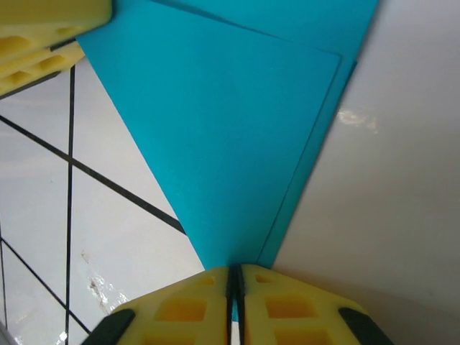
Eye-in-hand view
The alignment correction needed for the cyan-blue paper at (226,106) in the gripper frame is 0.3 centimeters left and 5.4 centimeters up.
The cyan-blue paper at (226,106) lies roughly 5.6 centimeters from the fingertips.
